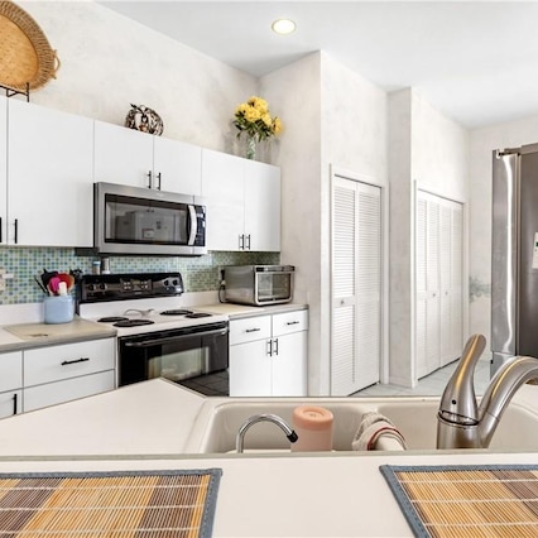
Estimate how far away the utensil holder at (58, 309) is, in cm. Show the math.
Opposite edges: (43, 309), (74, 309)
Real size ~ 18.8 cm
Apparent size = 74 - 43 = 31 px
Focal length ~ 390 px
Distance = focal length * real size / apparent size = 390 * 18.8 / 31 = 236.5 cm
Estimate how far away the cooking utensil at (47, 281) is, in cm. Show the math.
Opposite edges: (54, 270), (45, 291)
Real size ~ 14.3 cm
Apparent size = sqrt((54 - 45)**2 + (291 - 270)**2) = 23 px
Distance = focal length * real size / apparent size = 390 * 14.3 / 23 = 242.5 cm
